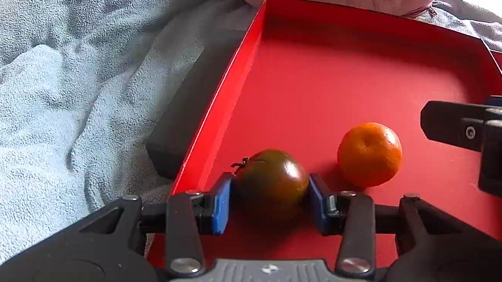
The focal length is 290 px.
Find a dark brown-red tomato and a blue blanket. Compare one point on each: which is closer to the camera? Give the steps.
Dark brown-red tomato: pixel (272, 181), depth ~ 13.1 cm
Blue blanket: pixel (60, 72), depth ~ 28.2 cm
Compare the depths: 13.1 < 28.2
Answer: dark brown-red tomato
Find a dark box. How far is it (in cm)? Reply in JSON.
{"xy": [191, 110], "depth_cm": 21.6}
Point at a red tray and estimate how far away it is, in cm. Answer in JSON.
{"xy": [349, 72], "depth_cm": 23.7}
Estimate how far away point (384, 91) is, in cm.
22.4
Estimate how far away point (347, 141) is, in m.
0.167
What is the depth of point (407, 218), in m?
0.081
